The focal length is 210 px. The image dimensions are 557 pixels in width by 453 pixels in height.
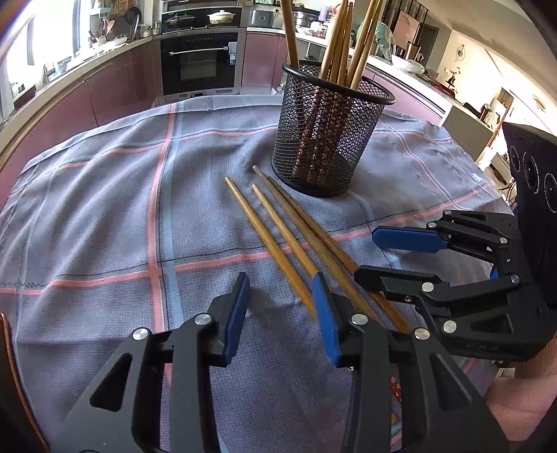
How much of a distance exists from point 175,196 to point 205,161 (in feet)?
0.160

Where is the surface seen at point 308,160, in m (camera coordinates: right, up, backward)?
(0.022, 0.050, -0.161)

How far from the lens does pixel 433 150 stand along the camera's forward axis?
12.13 inches

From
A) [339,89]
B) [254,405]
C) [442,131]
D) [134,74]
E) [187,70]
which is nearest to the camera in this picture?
[254,405]

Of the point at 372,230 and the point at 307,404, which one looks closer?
the point at 307,404

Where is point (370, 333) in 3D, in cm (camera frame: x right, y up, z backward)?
(3.4, -4.0, -6.7)

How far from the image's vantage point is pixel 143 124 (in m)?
0.203

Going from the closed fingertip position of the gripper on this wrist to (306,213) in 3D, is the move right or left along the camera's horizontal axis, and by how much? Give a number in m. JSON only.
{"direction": "right", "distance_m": 0.021}

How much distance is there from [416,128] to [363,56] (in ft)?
0.939

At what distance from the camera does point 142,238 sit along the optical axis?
0.128m

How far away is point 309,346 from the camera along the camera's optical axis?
109 millimetres

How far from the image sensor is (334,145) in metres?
0.145

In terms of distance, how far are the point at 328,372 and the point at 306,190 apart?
0.140 metres

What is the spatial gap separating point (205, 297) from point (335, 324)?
0.078 m

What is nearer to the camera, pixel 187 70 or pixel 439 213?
pixel 439 213

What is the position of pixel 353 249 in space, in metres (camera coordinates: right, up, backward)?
(0.055, -0.018, -0.155)

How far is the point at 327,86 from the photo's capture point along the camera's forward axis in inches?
4.22

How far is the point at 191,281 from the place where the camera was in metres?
0.120

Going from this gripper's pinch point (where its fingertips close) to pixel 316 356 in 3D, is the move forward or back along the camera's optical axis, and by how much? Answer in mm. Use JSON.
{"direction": "back", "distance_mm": 25}

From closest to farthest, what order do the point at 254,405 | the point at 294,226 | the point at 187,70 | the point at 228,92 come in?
the point at 254,405
the point at 294,226
the point at 187,70
the point at 228,92

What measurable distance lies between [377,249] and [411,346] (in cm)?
10.5

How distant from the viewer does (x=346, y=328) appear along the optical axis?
0.246 feet

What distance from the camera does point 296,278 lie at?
13.3 cm

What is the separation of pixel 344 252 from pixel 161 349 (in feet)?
0.424

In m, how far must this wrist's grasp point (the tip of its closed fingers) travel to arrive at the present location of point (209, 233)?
0.057

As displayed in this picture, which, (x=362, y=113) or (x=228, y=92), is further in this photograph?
(x=228, y=92)

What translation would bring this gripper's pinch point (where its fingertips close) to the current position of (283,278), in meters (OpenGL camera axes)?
(0.002, 0.001, -0.002)
